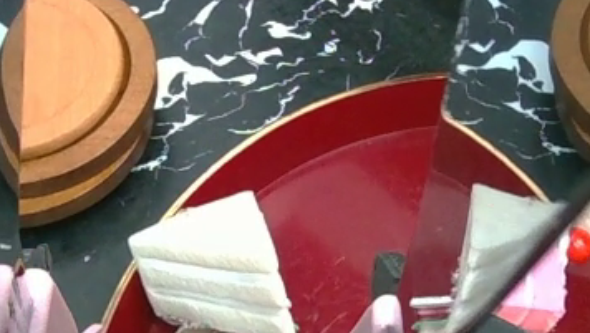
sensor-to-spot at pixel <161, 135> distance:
12.5 inches.
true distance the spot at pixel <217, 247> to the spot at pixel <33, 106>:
4.2 inches.
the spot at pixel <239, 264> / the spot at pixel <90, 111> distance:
4.0 inches.
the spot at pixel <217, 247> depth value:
8.6 inches.
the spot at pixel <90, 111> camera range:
10.8 inches.
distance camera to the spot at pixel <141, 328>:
10.1 inches.
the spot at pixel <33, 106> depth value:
10.7 inches.
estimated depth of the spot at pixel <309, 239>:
11.4 inches.
